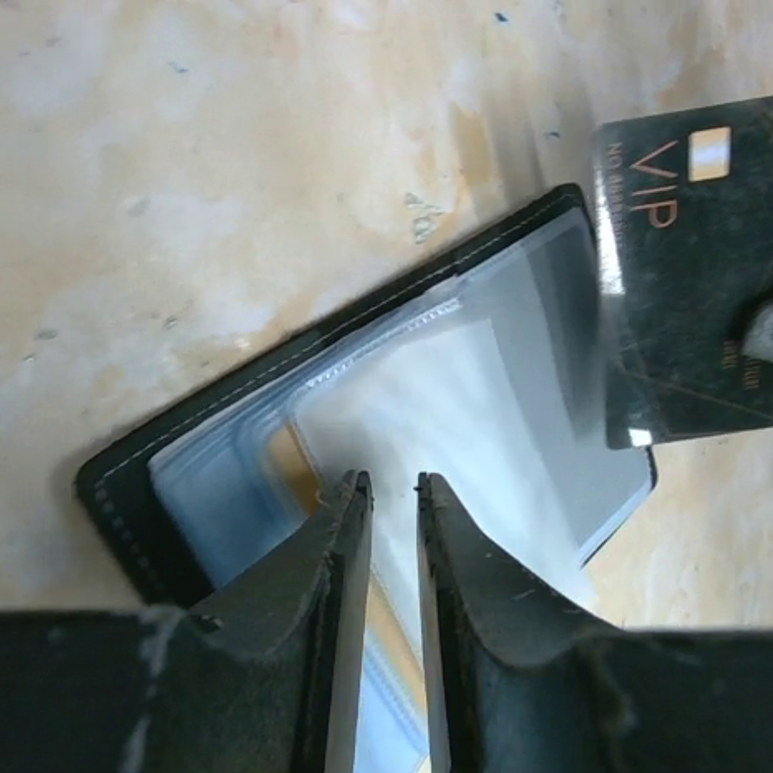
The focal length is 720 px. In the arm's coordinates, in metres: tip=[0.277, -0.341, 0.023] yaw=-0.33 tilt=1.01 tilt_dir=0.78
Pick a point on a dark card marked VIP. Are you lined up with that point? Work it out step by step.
Dark card marked VIP: at (710, 266)
Spot straight below the gripper: (345, 482)
Error right in the picture ≈ 0.077 m
Error up in the picture ≈ 0.052 m
Picture right, in the arm's axes = (cos(yaw), sin(yaw)) = (cos(-0.33), sin(-0.33)) = (0.946, -0.324)
Picture up, in the arm's axes = (-sin(yaw), cos(yaw)) = (0.324, 0.946)
Move = error right * picture right + error up * picture up = 0.077 * (0.946, -0.324) + 0.052 * (0.324, 0.946) = (0.090, 0.024) m
Target = tip + move = (0.277, -0.341) + (0.090, 0.024) = (0.367, -0.317) m
Distance to move = sqrt(0.090^2 + 0.024^2) = 0.093 m
Lined up (within 0.02 m)? 0.093 >= 0.02, so no
